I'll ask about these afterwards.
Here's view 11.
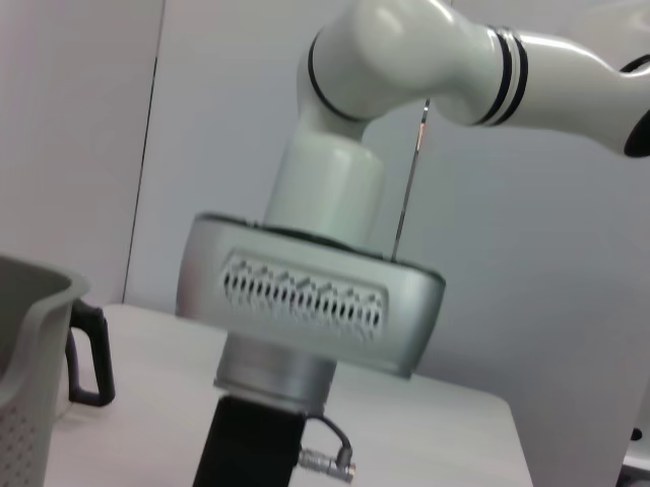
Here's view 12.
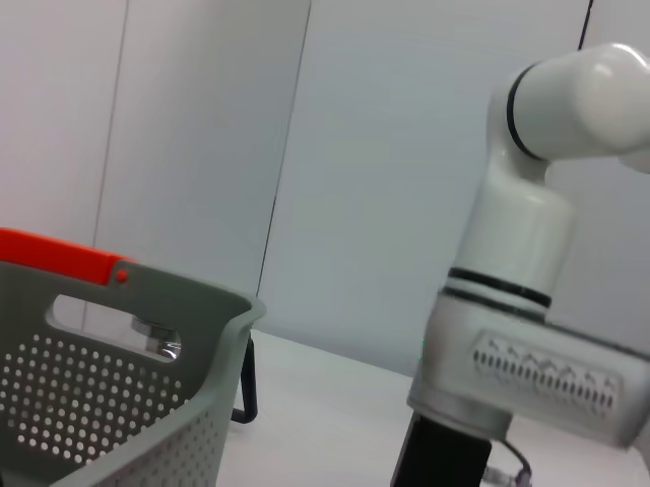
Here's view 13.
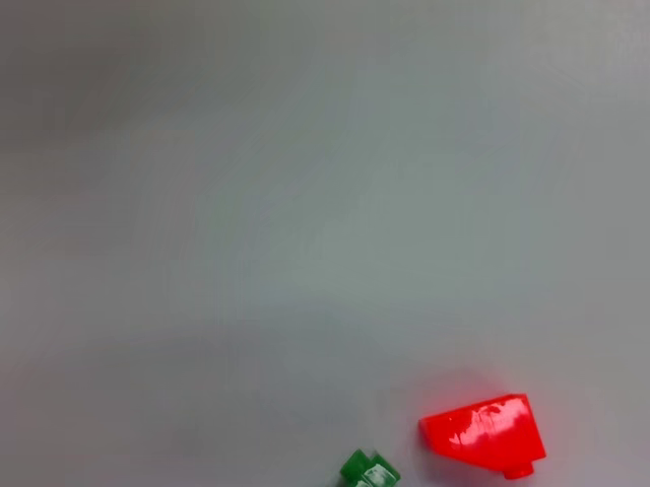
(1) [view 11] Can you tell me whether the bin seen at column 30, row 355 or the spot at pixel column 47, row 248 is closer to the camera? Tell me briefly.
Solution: Looks like the bin seen at column 30, row 355.
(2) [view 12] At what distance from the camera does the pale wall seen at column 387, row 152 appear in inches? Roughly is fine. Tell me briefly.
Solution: The depth is 36 inches.
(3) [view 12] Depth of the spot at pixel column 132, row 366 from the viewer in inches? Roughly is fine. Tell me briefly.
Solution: About 18 inches.
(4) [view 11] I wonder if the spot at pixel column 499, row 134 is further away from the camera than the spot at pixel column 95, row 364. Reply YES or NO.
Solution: YES
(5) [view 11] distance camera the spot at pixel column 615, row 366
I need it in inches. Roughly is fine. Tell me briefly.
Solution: 35 inches.
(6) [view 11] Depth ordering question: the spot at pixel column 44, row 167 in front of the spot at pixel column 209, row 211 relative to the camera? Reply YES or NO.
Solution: YES
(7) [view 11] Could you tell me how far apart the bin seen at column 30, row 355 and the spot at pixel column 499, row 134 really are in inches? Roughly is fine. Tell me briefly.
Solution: roughly 28 inches
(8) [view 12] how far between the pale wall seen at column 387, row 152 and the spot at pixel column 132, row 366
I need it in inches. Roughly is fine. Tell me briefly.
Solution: Around 23 inches.
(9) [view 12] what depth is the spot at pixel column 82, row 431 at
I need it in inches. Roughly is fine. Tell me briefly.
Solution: Close to 18 inches.
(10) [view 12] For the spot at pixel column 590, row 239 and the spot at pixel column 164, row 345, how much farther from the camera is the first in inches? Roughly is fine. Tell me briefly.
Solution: The spot at pixel column 590, row 239 is farther by 11 inches.
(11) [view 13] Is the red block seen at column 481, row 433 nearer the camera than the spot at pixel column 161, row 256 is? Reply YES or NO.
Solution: YES
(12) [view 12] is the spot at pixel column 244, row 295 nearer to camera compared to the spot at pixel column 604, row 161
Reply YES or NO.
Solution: YES
